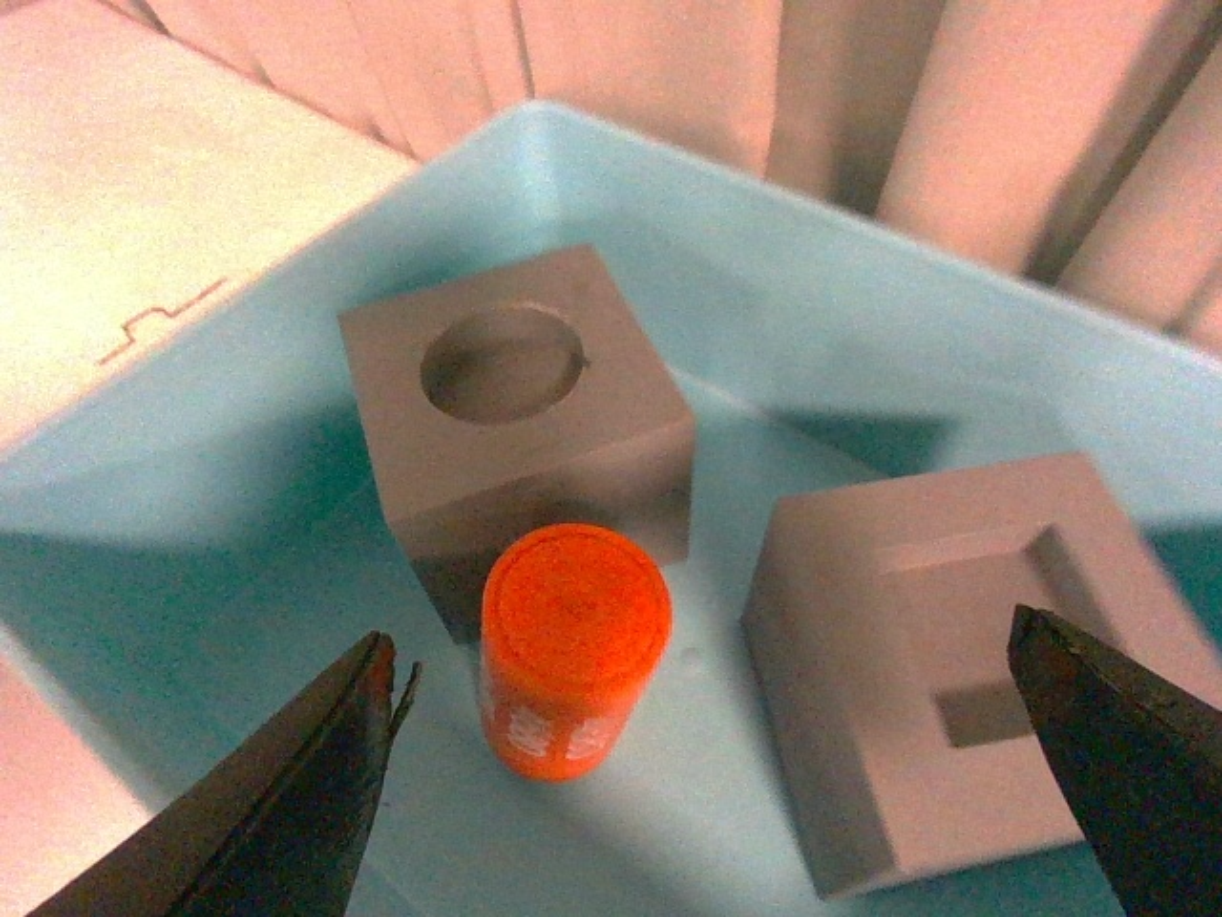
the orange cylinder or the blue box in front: the orange cylinder
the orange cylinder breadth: 4.1 centimetres
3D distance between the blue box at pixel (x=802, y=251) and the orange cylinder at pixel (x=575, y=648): 16.3 centimetres
